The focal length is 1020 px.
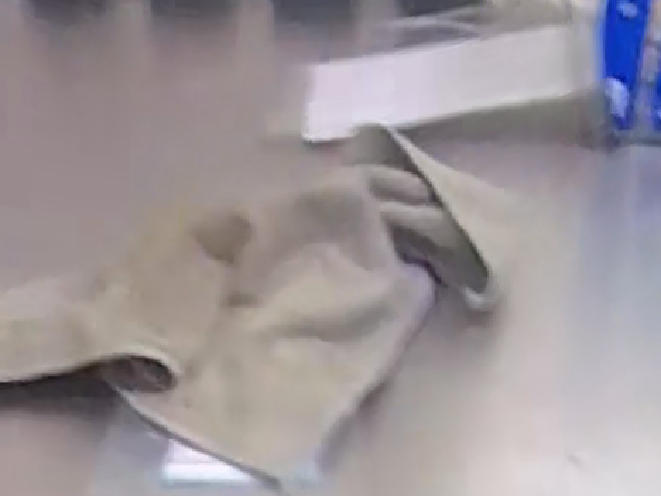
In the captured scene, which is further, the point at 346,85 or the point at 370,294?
the point at 346,85

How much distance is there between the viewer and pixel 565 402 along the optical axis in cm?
44.1

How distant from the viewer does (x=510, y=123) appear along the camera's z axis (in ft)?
2.05

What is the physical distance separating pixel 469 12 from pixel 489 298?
1.498 ft

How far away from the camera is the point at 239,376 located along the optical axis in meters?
0.40

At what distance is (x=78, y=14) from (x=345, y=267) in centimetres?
68.8

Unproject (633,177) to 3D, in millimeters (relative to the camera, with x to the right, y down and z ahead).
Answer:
(193, -45, 639)

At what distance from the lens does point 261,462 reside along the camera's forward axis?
387 mm

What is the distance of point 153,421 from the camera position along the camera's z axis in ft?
1.35

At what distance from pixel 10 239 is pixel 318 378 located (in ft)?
1.69

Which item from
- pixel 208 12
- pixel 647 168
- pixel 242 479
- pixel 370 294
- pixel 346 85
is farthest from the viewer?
pixel 208 12

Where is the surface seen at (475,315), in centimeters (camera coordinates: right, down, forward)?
(6.7, 3.1, 46.2)

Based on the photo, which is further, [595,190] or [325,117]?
[325,117]

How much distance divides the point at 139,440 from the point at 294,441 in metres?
0.06

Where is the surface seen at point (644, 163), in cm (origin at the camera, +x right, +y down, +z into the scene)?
(19.9, -5.4, 63.5)

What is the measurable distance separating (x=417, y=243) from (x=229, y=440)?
5.79 inches

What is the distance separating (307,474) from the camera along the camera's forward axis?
0.38 meters

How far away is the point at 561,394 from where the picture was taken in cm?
44.5

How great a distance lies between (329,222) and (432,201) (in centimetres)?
5.3

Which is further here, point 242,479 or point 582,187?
point 582,187

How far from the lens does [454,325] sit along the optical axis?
0.46 meters

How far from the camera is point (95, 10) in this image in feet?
3.40

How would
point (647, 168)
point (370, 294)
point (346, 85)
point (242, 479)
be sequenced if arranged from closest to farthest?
point (242, 479), point (370, 294), point (647, 168), point (346, 85)
